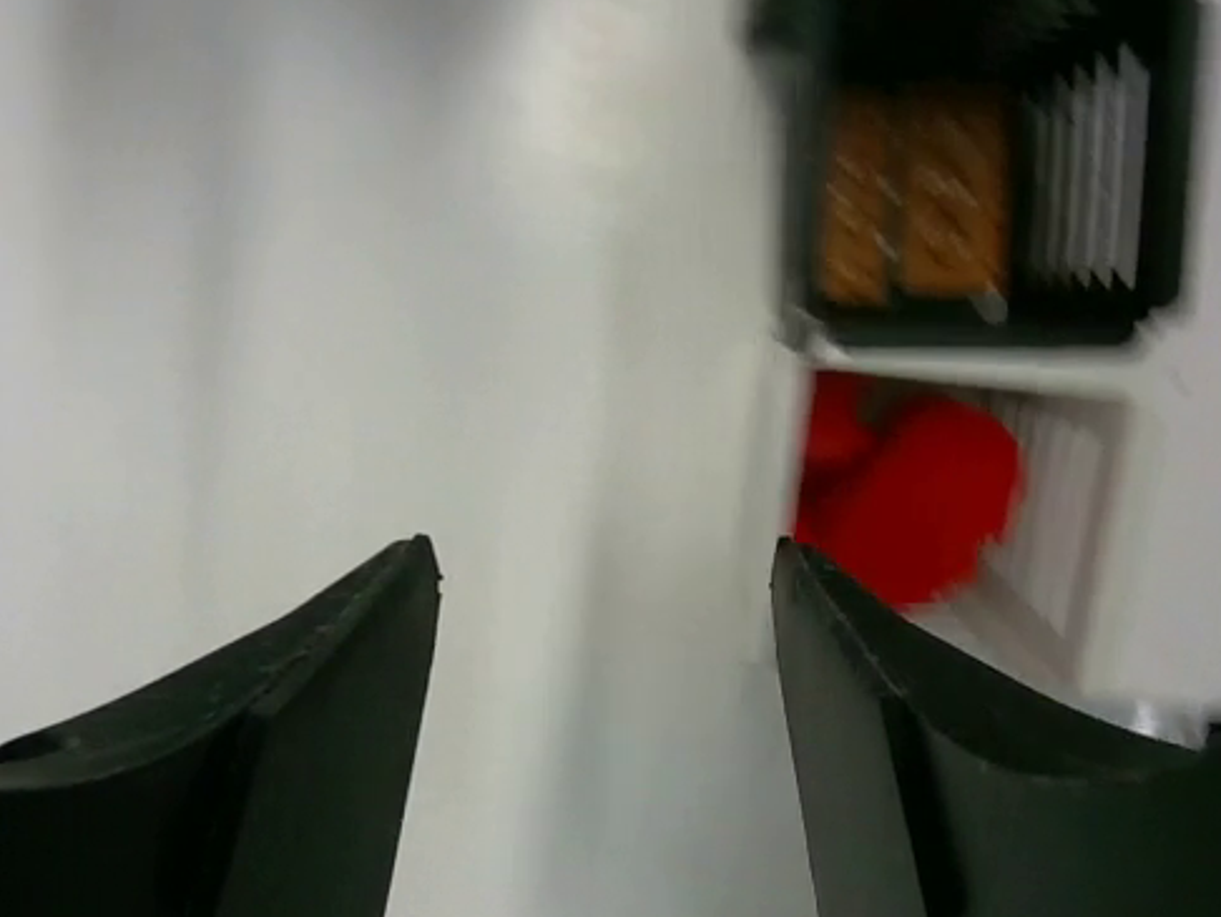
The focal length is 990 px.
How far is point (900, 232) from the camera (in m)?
0.302
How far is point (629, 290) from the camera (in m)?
0.317
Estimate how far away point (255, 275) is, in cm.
31.9
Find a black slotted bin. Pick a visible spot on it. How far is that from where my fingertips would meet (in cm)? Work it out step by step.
Where the fingertips would meet: pixel (600, 566), depth ≈ 14.9 cm
Black slotted bin: pixel (1084, 33), depth ≈ 24.2 cm
Ahead = object depth - fingertip depth = 24.2 - 14.9 = 9.3 cm
Right of the fingertips ≈ 11.6 cm
Down from the fingertips ≈ -12.0 cm
Straight-line distance = sqrt(ahead^2 + right^2 + down^2) = sqrt(9.3^2 + 11.6^2 + (-12.0)^2) = 19.1 cm
